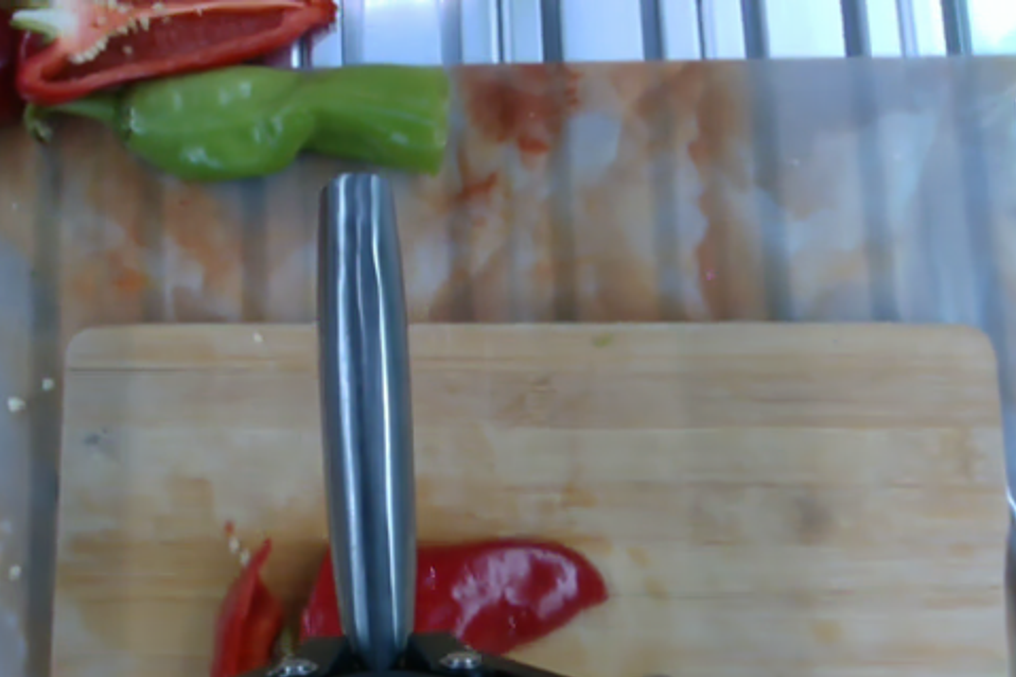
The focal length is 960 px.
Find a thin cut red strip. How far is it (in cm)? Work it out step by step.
Pixel: (244, 622)
Endpoints: (221, 608), (284, 616)
Span in the image = √((284 − 221)² + (616 − 608)²) = 64 px
Real span ≈ 2.2 cm
Distance from the camera = focal length × real span ÷ span in the image = 960 × 2.2 ÷ 64 = 33.0 cm
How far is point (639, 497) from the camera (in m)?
0.34
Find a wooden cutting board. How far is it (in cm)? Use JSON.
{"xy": [762, 489], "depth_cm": 34.3}
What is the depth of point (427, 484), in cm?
34.5
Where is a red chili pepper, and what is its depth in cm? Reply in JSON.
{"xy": [497, 591], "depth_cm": 32.5}
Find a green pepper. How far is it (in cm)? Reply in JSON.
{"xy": [274, 117], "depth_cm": 35.2}
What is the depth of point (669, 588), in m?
0.34
